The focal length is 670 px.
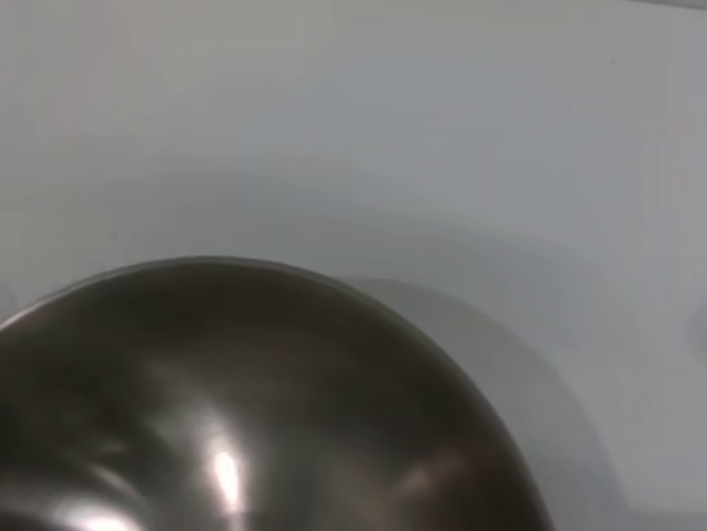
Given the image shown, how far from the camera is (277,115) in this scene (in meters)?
0.363

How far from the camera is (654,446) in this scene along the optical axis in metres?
0.278

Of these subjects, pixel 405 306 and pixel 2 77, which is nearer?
pixel 405 306

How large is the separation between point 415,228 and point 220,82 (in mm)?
143

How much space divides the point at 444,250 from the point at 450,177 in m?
0.041

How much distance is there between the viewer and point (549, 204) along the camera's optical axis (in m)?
0.325

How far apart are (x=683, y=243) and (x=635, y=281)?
0.029 metres

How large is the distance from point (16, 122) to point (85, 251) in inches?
3.88

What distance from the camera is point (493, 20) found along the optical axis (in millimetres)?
374

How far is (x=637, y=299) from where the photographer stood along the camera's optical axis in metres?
0.302

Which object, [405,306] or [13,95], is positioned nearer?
[405,306]

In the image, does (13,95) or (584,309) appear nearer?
(584,309)

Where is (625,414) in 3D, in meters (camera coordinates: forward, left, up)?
(0.285, -0.112, -0.062)

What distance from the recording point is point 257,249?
1.082 ft

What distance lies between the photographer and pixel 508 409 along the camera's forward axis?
290mm

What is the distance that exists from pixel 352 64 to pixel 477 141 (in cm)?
8.5

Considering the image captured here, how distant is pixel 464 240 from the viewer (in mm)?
322

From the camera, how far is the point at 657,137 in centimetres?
33.3

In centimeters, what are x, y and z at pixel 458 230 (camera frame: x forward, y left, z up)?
(32.5, -4.8, 1.8)

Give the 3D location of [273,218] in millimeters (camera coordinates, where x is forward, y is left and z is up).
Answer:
(337, 44, 24)

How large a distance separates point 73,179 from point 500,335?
0.771ft
